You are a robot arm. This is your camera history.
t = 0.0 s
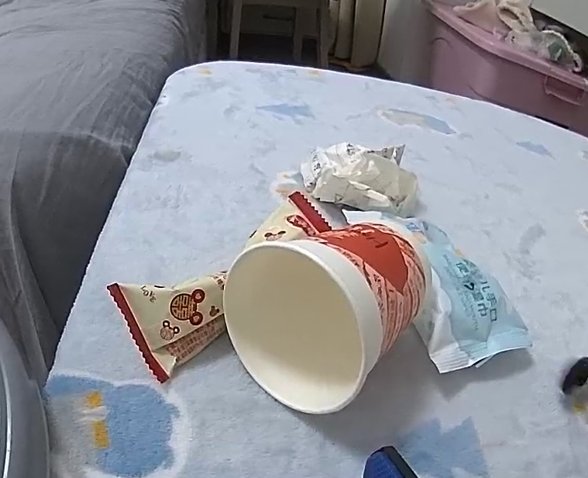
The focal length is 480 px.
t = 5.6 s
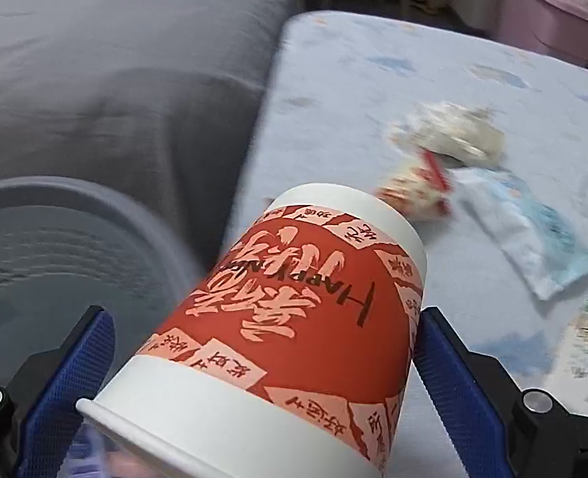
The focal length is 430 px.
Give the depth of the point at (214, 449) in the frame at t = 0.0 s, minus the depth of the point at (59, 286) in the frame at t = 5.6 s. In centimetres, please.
-13.6 cm
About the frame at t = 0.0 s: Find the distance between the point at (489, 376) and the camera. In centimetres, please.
23.2 cm
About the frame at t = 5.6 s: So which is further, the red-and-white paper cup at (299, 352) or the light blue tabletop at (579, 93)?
the light blue tabletop
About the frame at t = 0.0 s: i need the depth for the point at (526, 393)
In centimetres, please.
22.7 cm
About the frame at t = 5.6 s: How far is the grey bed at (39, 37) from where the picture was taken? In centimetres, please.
36.4 cm
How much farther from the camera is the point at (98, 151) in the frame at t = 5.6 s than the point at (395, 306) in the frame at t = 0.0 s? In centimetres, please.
15.2 cm
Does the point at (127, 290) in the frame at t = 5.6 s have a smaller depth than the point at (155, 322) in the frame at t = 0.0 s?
nope
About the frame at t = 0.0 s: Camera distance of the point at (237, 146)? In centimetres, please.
38.1 cm
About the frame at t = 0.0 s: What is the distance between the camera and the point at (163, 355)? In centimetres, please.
20.0 cm
